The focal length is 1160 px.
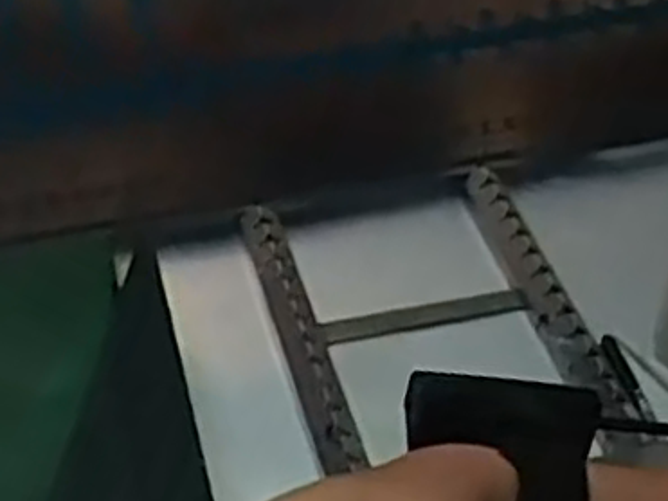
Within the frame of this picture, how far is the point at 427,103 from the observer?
90.5 centimetres

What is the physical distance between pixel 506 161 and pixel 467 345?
19.5 centimetres

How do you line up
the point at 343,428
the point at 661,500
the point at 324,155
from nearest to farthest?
the point at 661,500 → the point at 343,428 → the point at 324,155

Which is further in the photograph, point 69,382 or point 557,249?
point 69,382

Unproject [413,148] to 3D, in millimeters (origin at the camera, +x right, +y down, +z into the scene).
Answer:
(64, -82, 935)

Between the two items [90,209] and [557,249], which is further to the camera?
[557,249]

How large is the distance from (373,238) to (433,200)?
60 mm

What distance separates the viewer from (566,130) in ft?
3.10

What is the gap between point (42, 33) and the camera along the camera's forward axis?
2.632ft

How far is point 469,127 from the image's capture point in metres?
0.92

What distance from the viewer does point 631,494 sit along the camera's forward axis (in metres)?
0.41

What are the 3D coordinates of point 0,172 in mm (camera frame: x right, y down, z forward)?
(-230, -54, 806)

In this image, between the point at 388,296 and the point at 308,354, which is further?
the point at 388,296

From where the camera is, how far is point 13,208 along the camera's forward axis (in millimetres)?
819

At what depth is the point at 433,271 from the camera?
3.209 feet

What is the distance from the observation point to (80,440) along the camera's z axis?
883 mm

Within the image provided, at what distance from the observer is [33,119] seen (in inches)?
32.28

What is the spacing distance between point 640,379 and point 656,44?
29.3cm

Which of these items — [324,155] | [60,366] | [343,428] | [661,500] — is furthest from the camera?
[60,366]

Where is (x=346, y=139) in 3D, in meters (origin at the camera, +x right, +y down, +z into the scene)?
(0.010, -0.086, 0.906)

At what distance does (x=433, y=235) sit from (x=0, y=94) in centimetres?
35.7

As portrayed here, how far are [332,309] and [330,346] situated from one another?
20.3 cm

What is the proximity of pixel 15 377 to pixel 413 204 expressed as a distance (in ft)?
2.35
